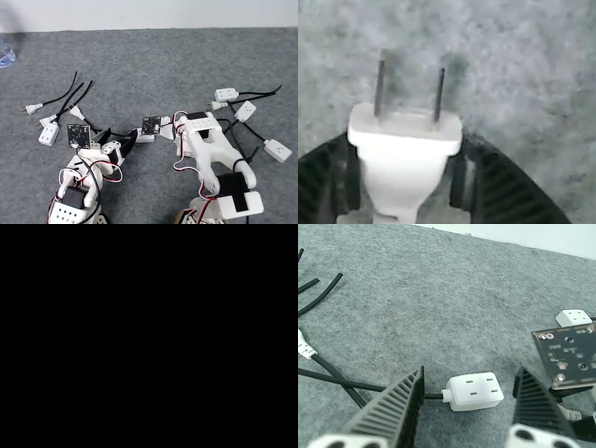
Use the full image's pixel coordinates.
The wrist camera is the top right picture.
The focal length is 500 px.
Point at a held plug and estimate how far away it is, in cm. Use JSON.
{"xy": [407, 131], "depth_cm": 10.9}
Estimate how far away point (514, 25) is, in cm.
10.9
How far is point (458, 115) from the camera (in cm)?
11.8
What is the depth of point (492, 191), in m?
0.10
